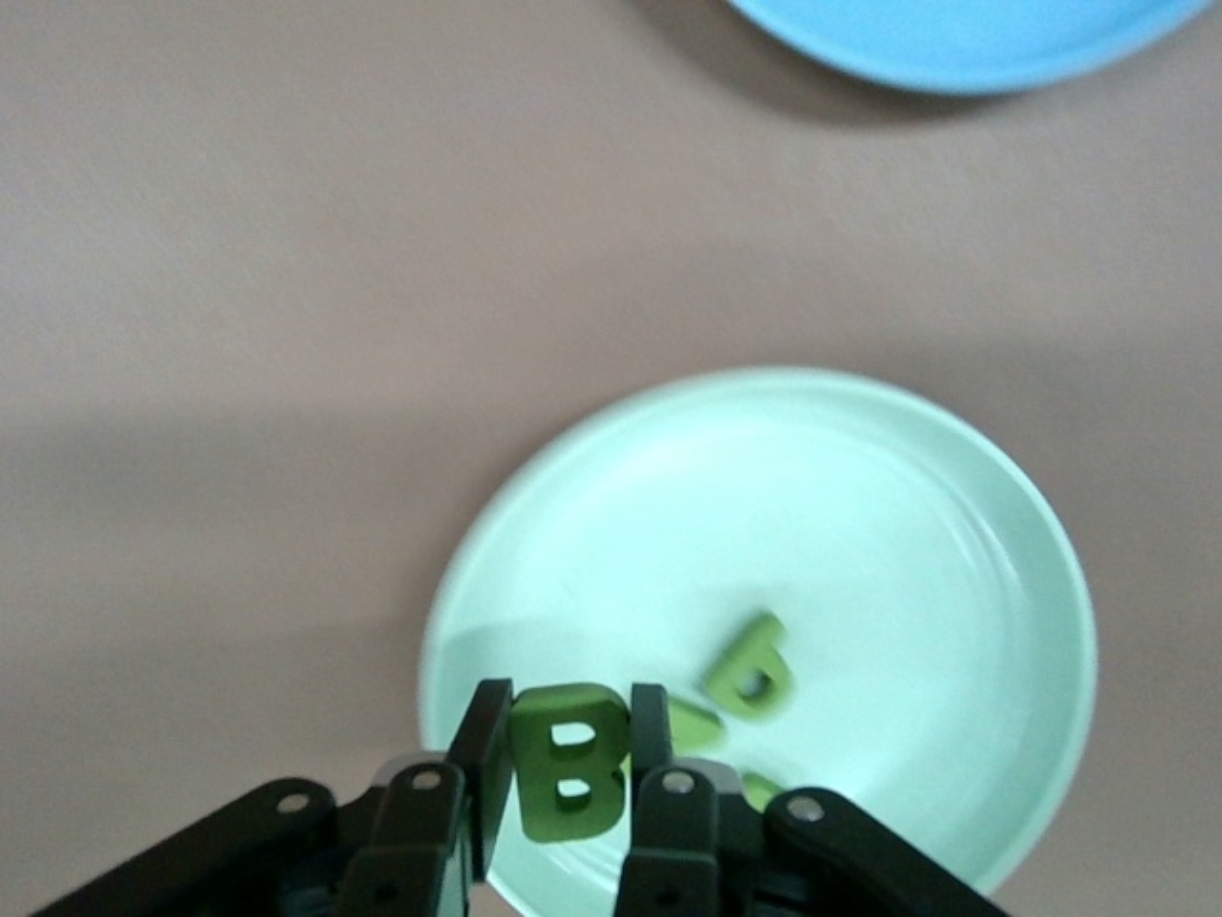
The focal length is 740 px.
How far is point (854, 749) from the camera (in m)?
0.241
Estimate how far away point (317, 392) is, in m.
0.217
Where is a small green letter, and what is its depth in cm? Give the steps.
Location: (566, 726)
Edges: (565, 687), (580, 837)
Size in pixels = √((580 - 565)² + (837 - 687)²) = 151 px
Real size ≈ 3.1 cm
Depth = focal length · real size / size in pixels = 740 · 3.1 / 151 = 15.2 cm
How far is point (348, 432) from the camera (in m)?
0.220
